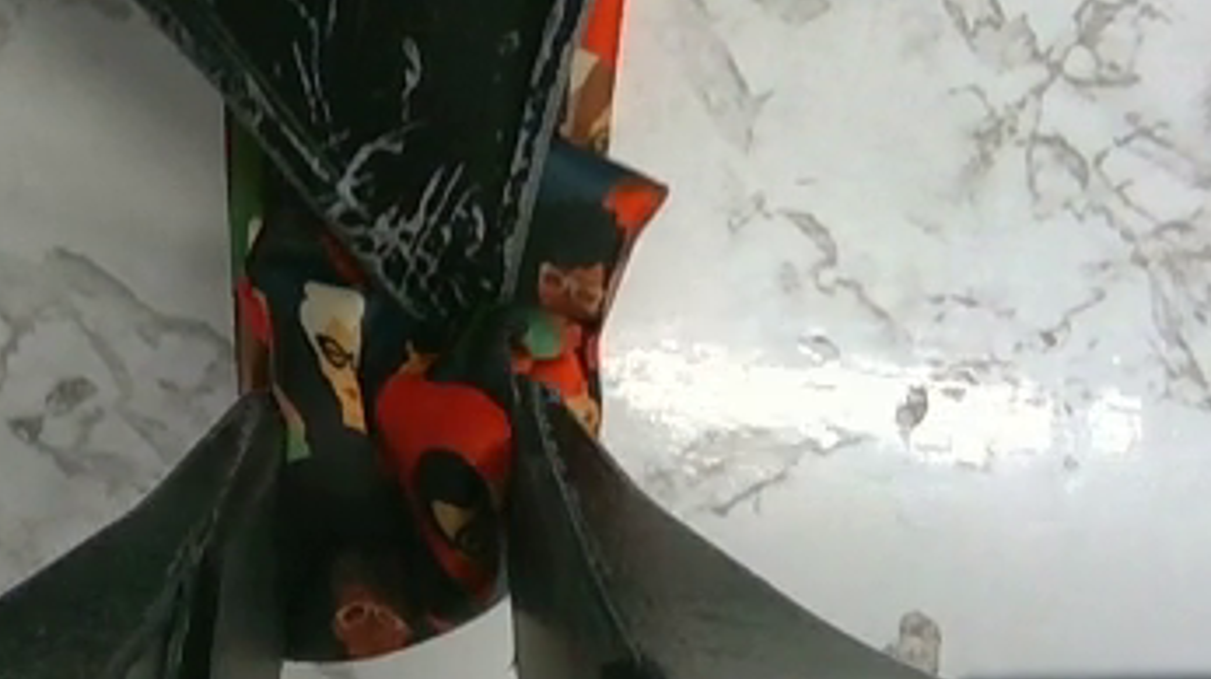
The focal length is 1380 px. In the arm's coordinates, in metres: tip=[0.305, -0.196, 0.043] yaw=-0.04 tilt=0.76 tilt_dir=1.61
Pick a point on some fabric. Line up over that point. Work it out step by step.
Fabric: pixel (397, 407)
Spot straight below the gripper: (396, 418)
Offset right in the image ~ 0.000 m
Offset up in the image ~ 0.001 m
Image right, in the arm's axes = (cos(yaw), sin(yaw)) = (cos(-0.04), sin(-0.04)) = (0.999, -0.040)
Image up, in the arm's axes = (-sin(yaw), cos(yaw)) = (0.040, 0.999)
Move = offset right * image right + offset up * image up = 0.000 * (0.999, -0.040) + 0.001 * (0.040, 0.999) = (0.000, 0.001) m
Target = tip + move = (0.305, -0.196) + (0.000, 0.001) = (0.305, -0.195) m
Length of the move = sqrt(0.000**2 + 0.001**2) = 0.001 m
Lined up before the move (within 0.02 m)? 0.001 < 0.02, so yes
